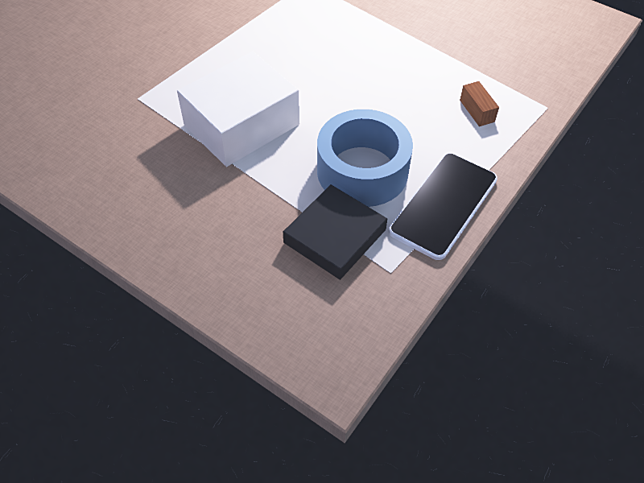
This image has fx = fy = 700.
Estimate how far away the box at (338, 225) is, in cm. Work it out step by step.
True span ~ 8.6 cm
Endpoints: (308, 258), (360, 202)
Span in pixels = sqrt((360 - 308)**2 + (258 - 202)**2) = 76 px
Distance = focal length * true span / span in pixels = 700 * 8.6 / 76 = 79.2 cm
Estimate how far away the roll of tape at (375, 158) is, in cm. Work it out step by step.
True span ~ 10.4 cm
Endpoints: (317, 149), (410, 164)
Span in pixels = sqrt((410 - 317)**2 + (164 - 149)**2) = 94 px
Distance = focal length * true span / span in pixels = 700 * 10.4 / 94 = 77.4 cm
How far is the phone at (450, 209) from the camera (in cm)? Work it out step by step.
True span ~ 7.0 cm
Endpoints: (418, 188), (469, 222)
Span in pixels = sqrt((469 - 418)**2 + (222 - 188)**2) = 61 px
Distance = focal length * true span / span in pixels = 700 * 7.0 / 61 = 80.3 cm
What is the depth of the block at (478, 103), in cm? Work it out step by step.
True span ~ 5.7 cm
Endpoints: (465, 84), (492, 121)
Span in pixels = sqrt((492 - 465)**2 + (121 - 84)**2) = 46 px
Distance = focal length * true span / span in pixels = 700 * 5.7 / 46 = 86.7 cm
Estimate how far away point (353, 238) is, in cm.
74.3
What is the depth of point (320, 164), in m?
0.787
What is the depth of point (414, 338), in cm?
70.3
